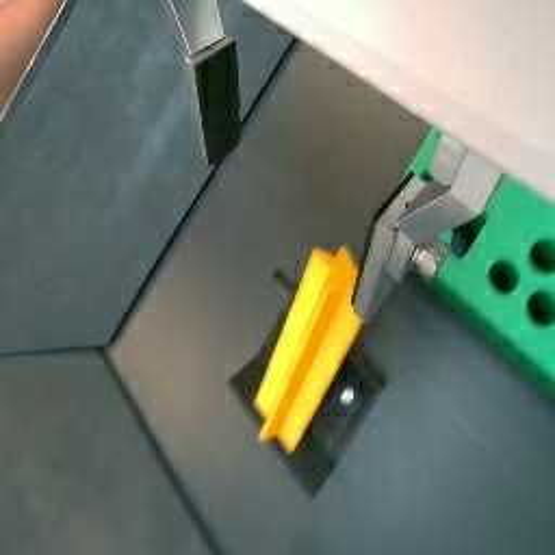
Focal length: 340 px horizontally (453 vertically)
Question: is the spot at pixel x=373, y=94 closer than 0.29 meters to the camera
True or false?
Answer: false

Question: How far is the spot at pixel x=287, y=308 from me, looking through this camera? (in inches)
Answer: 14.9 inches

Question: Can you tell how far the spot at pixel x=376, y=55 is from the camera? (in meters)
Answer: 0.085 meters

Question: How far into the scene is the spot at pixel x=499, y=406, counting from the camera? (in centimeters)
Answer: 30.2 centimeters

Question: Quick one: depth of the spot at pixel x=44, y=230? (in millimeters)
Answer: 414 millimeters

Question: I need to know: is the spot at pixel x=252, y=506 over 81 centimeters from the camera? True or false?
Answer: false

